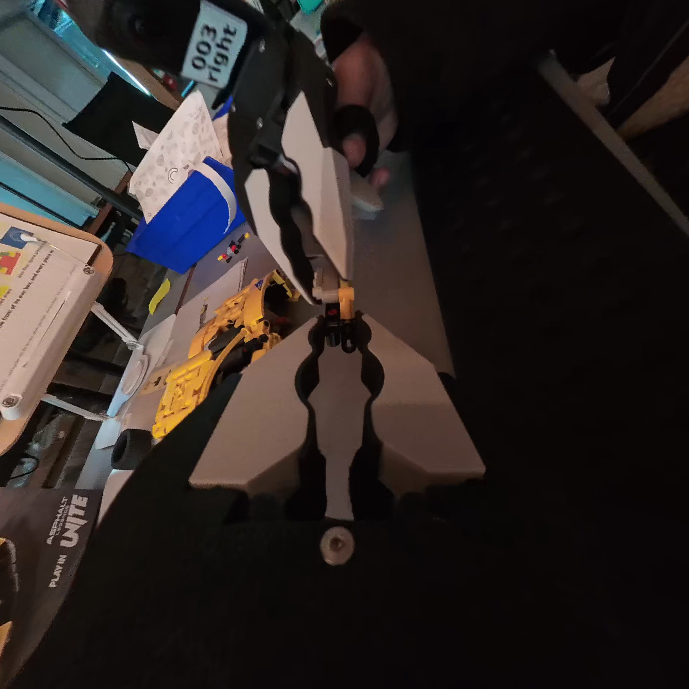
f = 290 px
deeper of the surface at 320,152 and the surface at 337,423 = surface at 337,423
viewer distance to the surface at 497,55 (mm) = 202
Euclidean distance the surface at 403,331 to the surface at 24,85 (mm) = 5774
